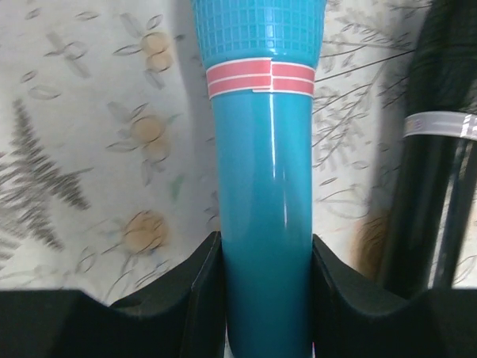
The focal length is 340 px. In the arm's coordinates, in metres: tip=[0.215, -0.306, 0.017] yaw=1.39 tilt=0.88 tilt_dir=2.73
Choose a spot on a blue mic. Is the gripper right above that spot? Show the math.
Blue mic: pixel (269, 158)
Where the gripper would land: (268, 236)
Error right in the picture ≈ -0.011 m
Error up in the picture ≈ 0.031 m
Picture right, in the arm's axes = (cos(yaw), sin(yaw)) = (cos(1.39), sin(1.39)) = (0.180, 0.984)
Picture up, in the arm's axes = (-sin(yaw), cos(yaw)) = (-0.984, 0.180)
Move = error right × picture right + error up × picture up = -0.011 × (0.180, 0.984) + 0.031 × (-0.984, 0.180) = (-0.032, -0.005) m
Target = tip + move = (0.215, -0.306) + (-0.032, -0.005) = (0.183, -0.311) m
Length of the move = √((-0.032)² + (-0.005)²) = 0.032 m
Lined up (within 0.02 m)? 0.032 ≥ 0.02, so no
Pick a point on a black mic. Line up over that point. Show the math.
Black mic: pixel (452, 142)
Where the gripper would land: (268, 236)
Error right in the picture ≈ 0.072 m
Error up in the picture ≈ 0.040 m
Picture right, in the arm's axes = (cos(yaw), sin(yaw)) = (cos(1.39), sin(1.39)) = (0.180, 0.984)
Picture up, in the arm's axes = (-sin(yaw), cos(yaw)) = (-0.984, 0.180)
Move = error right × picture right + error up × picture up = 0.072 × (0.180, 0.984) + 0.040 × (-0.984, 0.180) = (-0.026, 0.078) m
Target = tip + move = (0.215, -0.306) + (-0.026, 0.078) = (0.189, -0.228) m
Length of the move = √((-0.026)² + 0.078²) = 0.082 m
Lined up before moving (within 0.02 m)? 0.082 ≥ 0.02, so no
